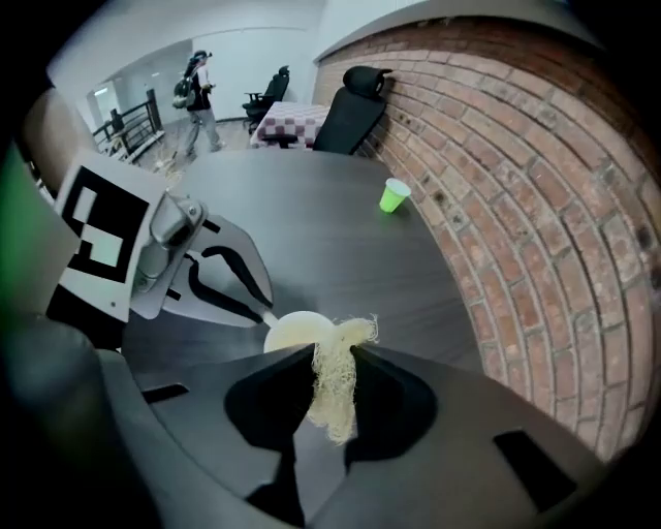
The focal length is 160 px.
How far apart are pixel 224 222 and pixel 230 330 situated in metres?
0.183

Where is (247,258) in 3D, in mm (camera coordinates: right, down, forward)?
(-87, -7, 145)

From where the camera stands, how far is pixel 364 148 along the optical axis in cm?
81.1

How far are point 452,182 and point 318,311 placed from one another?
51.7 cm

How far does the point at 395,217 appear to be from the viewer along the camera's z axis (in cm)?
45.3

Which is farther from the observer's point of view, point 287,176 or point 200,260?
point 287,176

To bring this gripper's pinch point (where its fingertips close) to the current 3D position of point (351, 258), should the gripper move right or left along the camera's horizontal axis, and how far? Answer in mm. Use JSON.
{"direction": "right", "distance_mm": 47}

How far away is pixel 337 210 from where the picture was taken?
40.6 centimetres

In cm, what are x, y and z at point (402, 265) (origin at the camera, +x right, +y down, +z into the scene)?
(17.0, -0.3, 37.0)

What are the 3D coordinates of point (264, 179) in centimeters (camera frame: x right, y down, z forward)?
(-20.4, -25.8, 40.8)

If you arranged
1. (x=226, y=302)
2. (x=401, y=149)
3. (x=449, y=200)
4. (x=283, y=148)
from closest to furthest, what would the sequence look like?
(x=226, y=302)
(x=449, y=200)
(x=401, y=149)
(x=283, y=148)

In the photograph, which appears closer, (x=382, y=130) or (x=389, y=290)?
(x=389, y=290)

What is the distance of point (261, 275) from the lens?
0.159m

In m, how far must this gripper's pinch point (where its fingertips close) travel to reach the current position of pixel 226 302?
0.112

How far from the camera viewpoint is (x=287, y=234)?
0.335 metres

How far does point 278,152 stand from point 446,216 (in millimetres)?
630

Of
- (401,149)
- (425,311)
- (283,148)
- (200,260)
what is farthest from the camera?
(283,148)

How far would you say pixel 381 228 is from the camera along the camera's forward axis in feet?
1.356

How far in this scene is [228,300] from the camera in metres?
0.150

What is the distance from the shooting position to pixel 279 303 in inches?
10.41

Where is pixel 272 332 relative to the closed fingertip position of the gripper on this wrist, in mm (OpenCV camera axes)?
(-61, 20, 52)

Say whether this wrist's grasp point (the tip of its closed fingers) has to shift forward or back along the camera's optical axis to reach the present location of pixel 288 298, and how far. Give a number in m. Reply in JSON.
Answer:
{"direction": "forward", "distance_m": 0.166}

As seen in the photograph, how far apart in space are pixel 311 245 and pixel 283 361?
0.278 metres

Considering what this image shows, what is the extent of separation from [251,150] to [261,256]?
492 mm

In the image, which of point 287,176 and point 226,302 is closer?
point 226,302

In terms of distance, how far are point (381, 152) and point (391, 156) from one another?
9.7 cm

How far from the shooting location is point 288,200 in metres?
0.384
